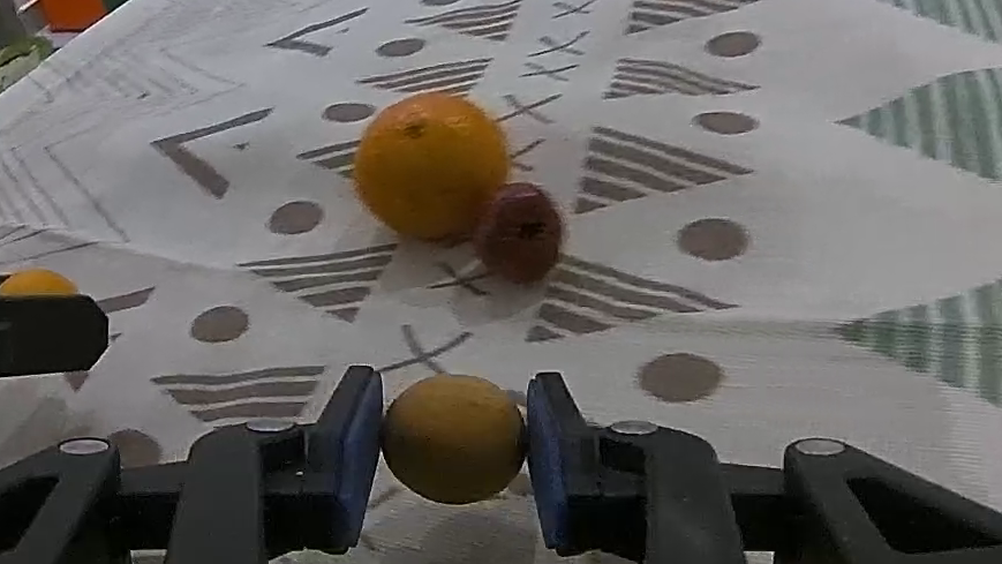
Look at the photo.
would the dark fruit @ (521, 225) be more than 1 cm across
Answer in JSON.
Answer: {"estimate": true}
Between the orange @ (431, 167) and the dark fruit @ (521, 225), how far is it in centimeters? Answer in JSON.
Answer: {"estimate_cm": 2.9}
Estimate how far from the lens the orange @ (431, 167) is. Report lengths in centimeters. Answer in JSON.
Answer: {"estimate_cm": 22.4}
